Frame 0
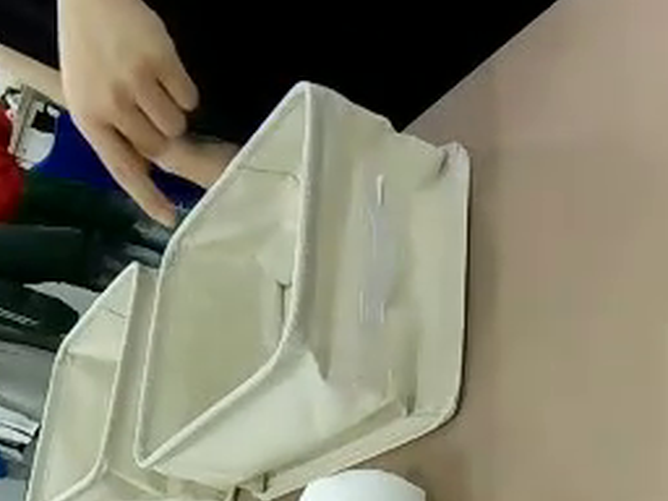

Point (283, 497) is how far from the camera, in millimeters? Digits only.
753
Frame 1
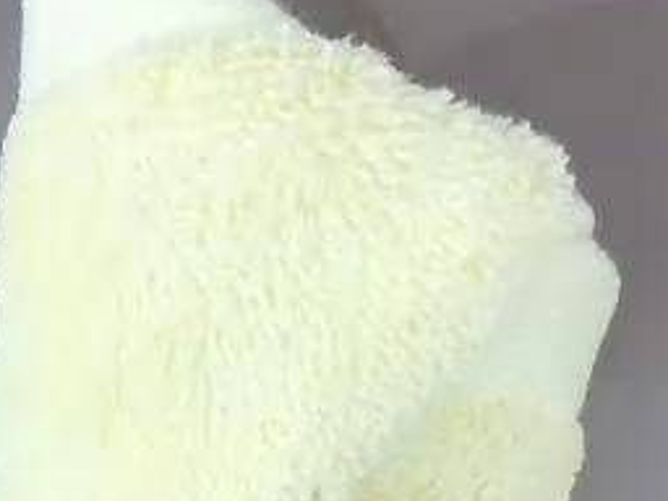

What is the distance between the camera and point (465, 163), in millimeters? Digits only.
97
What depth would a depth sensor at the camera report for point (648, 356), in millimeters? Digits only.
174
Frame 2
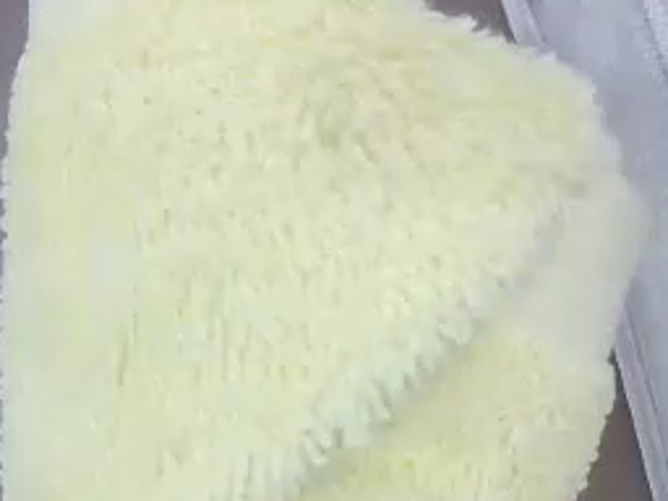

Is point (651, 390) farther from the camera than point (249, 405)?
Yes.
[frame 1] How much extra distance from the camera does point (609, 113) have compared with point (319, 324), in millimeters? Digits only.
72
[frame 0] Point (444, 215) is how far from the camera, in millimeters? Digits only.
655
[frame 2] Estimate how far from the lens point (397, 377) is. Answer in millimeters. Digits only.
91
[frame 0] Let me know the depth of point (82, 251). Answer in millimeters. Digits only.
2221
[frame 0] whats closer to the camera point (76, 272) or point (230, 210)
point (230, 210)
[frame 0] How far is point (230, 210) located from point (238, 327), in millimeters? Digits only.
110
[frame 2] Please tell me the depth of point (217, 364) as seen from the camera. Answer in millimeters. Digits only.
93
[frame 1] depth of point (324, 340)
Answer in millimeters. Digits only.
93
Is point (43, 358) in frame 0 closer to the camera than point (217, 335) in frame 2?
No.
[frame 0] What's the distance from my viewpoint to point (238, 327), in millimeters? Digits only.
833
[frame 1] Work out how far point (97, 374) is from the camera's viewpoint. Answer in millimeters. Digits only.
97
